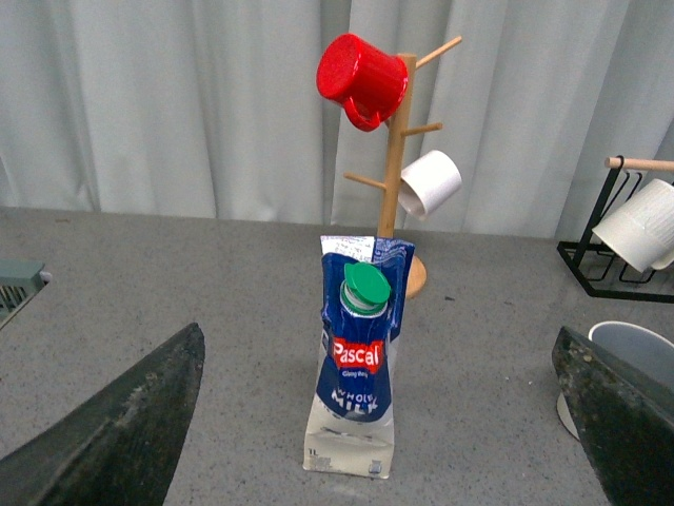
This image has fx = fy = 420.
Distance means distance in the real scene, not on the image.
Say how far the point at (x=560, y=460) is from the point at (x=248, y=53). Answer: 611 mm.
Measure how far the point at (x=591, y=277) and the point at (x=127, y=120) are from each other. Answer: 737 mm.
Which one is more in the foreground, the point at (x=560, y=460) or the point at (x=270, y=108)? Answer: The point at (x=560, y=460).
